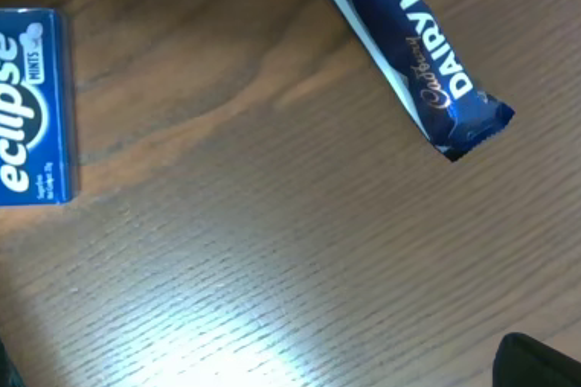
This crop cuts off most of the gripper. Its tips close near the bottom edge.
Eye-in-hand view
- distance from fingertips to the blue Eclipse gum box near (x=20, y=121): 0.148 m
